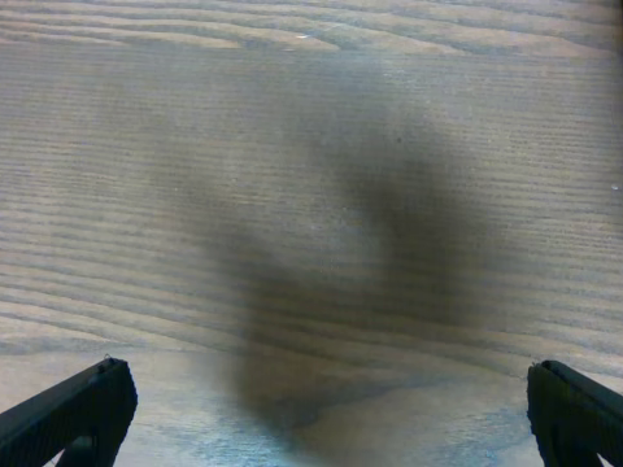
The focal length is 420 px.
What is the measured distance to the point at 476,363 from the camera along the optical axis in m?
0.186

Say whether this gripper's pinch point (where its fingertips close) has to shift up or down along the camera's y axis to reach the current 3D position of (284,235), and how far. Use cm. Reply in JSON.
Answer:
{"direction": "up", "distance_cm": 3.3}

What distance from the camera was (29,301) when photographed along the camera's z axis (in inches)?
8.57

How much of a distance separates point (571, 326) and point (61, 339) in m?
0.242

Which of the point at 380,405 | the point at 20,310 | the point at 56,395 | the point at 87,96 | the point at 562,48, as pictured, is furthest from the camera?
the point at 87,96

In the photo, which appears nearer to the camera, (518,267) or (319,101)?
(518,267)

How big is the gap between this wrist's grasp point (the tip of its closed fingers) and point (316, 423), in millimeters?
102

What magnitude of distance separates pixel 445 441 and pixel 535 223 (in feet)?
0.365

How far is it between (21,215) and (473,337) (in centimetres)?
24.5

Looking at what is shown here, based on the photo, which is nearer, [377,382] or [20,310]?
[377,382]

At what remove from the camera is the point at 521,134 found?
0.221 metres

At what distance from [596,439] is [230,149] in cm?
20.8

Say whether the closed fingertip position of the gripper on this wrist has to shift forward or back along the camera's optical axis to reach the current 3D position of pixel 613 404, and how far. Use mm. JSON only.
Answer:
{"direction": "back", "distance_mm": 27}

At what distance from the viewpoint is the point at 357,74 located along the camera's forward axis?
0.803 feet

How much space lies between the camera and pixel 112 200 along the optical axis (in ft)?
0.763

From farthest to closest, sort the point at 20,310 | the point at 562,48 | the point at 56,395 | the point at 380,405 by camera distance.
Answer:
1. the point at 562,48
2. the point at 20,310
3. the point at 380,405
4. the point at 56,395

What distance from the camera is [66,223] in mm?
231

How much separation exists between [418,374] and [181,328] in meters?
0.113

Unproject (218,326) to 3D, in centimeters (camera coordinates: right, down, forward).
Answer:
(-4.4, 4.4, 20.3)

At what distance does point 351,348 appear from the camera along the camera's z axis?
0.636 ft

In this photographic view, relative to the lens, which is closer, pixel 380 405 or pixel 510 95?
pixel 380 405

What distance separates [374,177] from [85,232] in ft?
0.515

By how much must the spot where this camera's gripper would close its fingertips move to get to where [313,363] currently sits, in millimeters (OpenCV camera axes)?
(-1, 26, 98)

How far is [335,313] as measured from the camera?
200mm

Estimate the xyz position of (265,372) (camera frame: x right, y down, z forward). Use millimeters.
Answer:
(-21, 64, 194)

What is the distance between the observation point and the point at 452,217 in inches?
8.26

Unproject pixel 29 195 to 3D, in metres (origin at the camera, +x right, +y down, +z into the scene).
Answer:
(-0.158, -0.022, 0.239)
